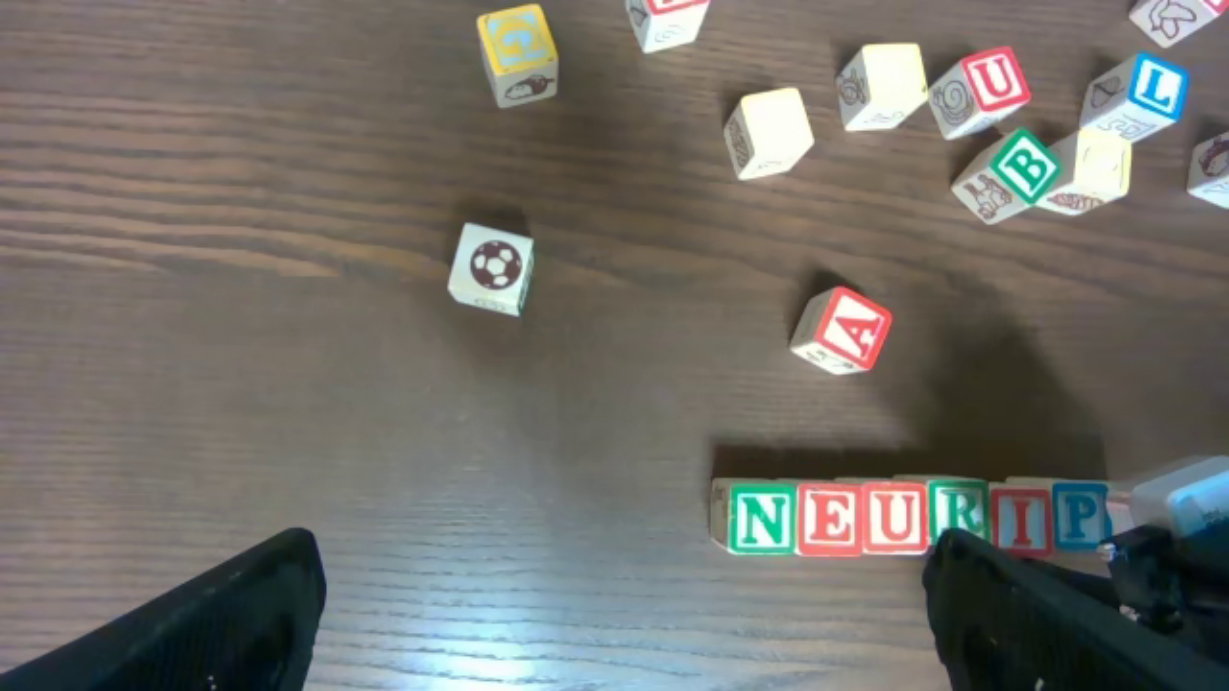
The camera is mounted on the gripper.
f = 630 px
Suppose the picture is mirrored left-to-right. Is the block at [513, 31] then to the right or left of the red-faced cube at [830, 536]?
Right.
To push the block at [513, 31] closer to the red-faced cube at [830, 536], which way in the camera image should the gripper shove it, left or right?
Right.
